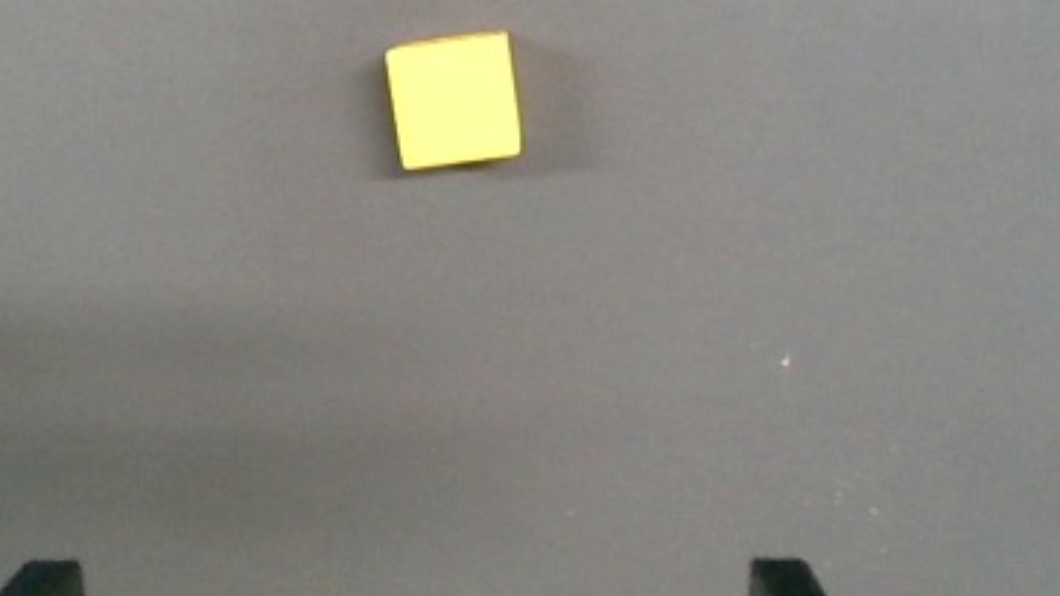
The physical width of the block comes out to 2.0 inches.
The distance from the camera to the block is 18.2 inches.
